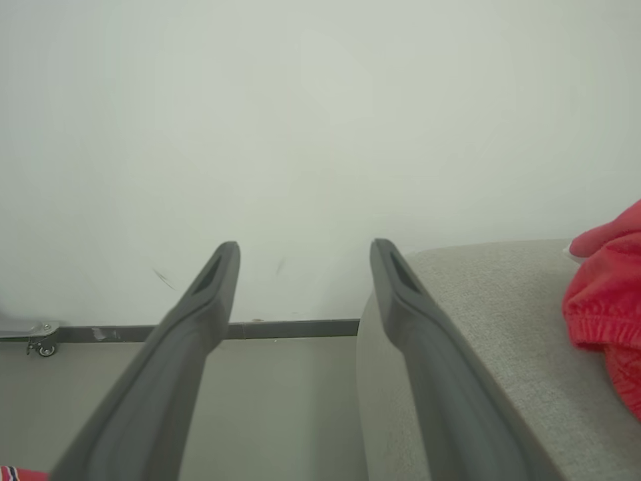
Range to the point at [56, 234], in inches? Round it. Spell it out.
Answer:
twenty-six inches
How far away from the viewer does the point at [273, 440] sit, in inches? Round it. Spell it out.
Answer:
twenty-three inches
Quick one: depth of the point at [567, 45], in inches? Round it. Spell it out.
Answer:
twenty-two inches
Please compare the point at [1, 260] and the point at [304, 39] and say which is nearer to the camera.
Answer:
the point at [304, 39]
